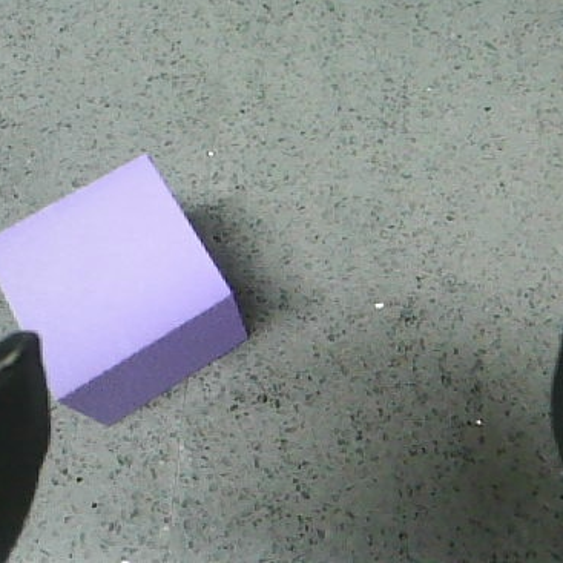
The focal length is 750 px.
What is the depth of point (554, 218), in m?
0.311
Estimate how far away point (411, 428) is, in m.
0.277
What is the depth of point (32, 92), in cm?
34.1
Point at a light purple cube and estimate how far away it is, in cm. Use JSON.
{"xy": [106, 272], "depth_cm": 24.2}
